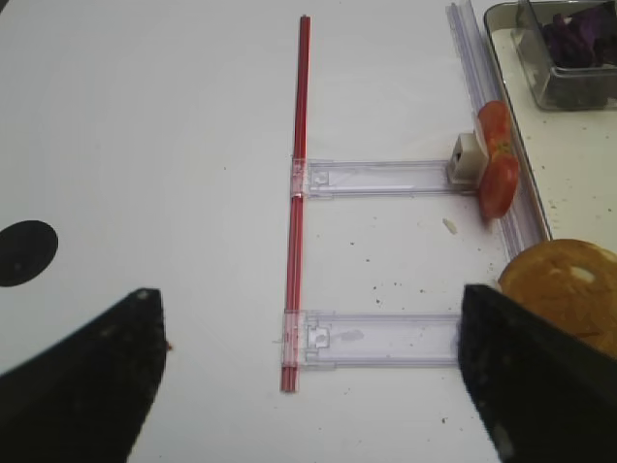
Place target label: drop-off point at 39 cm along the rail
Query: Depth order question: does point <557, 291> come after point <16, 305> going away from the camera? Write 1 for yes and 0 for no.
Result: 0
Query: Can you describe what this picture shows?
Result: A white surface holds a long thin red strip, clear plastic rails, a red object in a holder, a round brown item like a bun or pancake, and a clear container of dark purple pieces, with dark gripper fingers at the bottom edge.
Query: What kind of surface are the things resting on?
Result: A plain white surface
Query: What's the distance from my viewpoint to point <437, 304>? Tell me briefly.
Result: Point <437, 304> appears at a camera distance of 13.6 inches.
Query: Answer this for the image: the point at <498, 174> closer to the camera than point <537, 382>? Write 1 for yes and 0 for no.
Result: 0
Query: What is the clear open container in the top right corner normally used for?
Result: Holding small items
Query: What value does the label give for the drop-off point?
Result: The label puts the drop-off point at 39 cm.
Query: I'd like the distance from the camera to point <51, 334>. Tell me briefly.
Result: Point <51, 334> appears at a camera distance of 13.9 inches.
